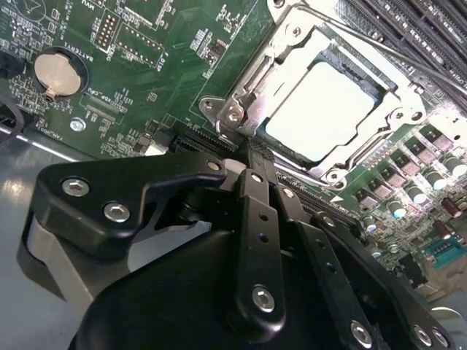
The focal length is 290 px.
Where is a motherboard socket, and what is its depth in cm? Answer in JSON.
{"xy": [241, 95], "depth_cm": 14.0}
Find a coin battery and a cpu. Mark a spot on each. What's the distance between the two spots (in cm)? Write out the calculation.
Coin battery: at (59, 73), depth: about 13.1 cm
Cpu: at (325, 109), depth: about 14.2 cm
Offset in the image plane: about 12.6 cm
Depth offset = 14.2 - 13.1 = 1.1 cm
Total distance = sqrt(offset in the image plane^2 + depth offset^2) = sqrt(12.6^2 + 1.1^2) = 12.6 cm
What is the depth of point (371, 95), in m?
0.140
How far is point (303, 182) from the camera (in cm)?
18.0
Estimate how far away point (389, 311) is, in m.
0.088
